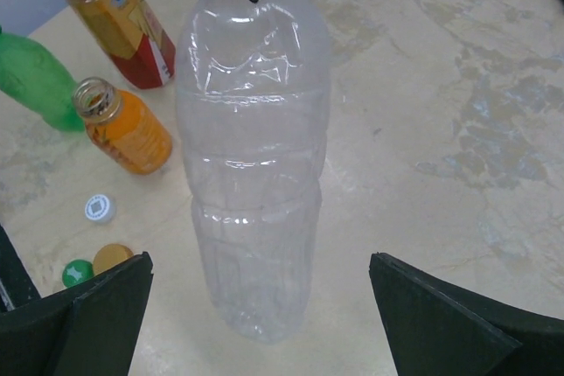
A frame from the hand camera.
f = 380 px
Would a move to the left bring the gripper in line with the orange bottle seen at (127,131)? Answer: Yes.
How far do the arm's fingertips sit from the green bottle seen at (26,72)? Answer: 35.1 centimetres.
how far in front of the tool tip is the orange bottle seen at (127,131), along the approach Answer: 20.6 centimetres.
